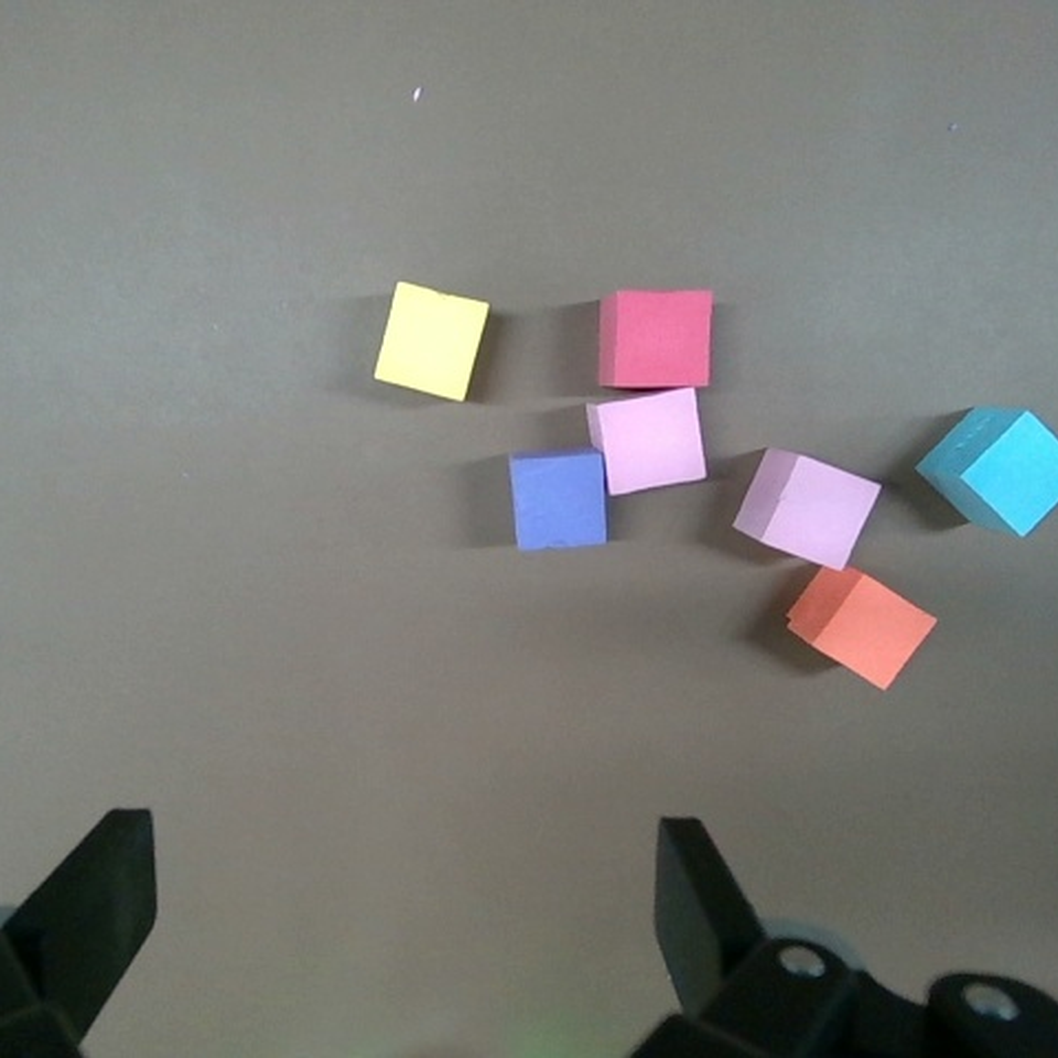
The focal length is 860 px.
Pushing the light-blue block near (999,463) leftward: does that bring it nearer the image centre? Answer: yes
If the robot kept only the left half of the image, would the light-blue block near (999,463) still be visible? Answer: no
